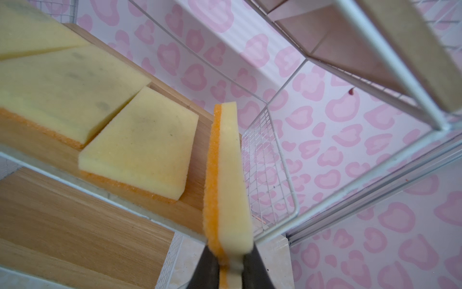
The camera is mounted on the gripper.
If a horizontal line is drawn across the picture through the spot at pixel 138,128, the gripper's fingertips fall below it.
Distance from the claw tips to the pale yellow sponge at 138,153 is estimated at 9 centimeters.
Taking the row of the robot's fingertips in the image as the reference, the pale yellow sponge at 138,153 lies above it.
